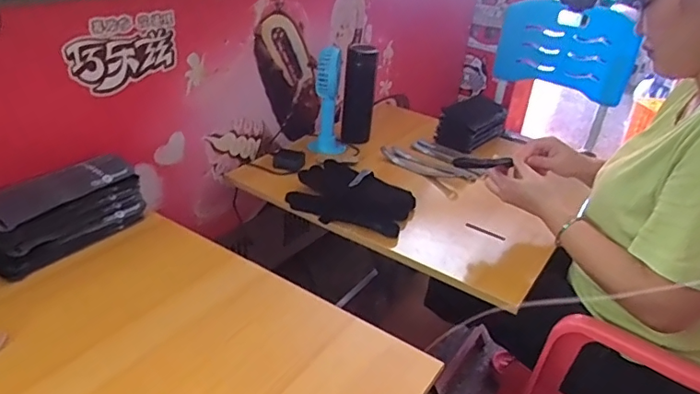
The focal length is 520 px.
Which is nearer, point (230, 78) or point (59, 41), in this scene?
point (59, 41)

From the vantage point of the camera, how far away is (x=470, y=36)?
169.6 cm

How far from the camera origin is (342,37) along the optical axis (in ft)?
3.933

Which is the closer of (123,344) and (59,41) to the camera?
(123,344)

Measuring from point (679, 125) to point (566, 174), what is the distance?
23.8 centimetres

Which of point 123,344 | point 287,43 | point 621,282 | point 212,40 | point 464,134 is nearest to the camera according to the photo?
point 123,344

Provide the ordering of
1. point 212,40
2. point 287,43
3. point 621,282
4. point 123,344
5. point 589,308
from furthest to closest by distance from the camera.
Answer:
point 287,43, point 212,40, point 589,308, point 621,282, point 123,344

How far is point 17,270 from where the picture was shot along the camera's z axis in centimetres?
65.7

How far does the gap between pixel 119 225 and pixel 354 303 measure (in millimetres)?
819

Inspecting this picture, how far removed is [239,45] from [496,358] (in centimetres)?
99.0

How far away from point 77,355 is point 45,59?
399 mm

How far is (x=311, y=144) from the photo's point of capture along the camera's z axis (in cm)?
119.0

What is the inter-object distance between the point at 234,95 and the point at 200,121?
88mm

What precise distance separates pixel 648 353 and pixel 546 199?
0.259m

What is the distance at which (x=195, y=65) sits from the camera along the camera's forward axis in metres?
0.895

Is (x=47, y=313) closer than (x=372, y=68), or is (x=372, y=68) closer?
(x=47, y=313)

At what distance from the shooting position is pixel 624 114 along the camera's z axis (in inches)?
97.82

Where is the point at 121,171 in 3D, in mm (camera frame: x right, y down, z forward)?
(-343, -38, 771)

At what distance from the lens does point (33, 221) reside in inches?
26.65

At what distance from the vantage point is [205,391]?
0.543 meters

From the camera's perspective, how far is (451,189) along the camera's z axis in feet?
3.629

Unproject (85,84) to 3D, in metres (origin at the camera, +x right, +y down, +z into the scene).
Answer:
(-0.386, -0.164, 0.750)

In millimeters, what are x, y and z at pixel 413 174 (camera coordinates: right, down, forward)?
(138, -49, 1128)
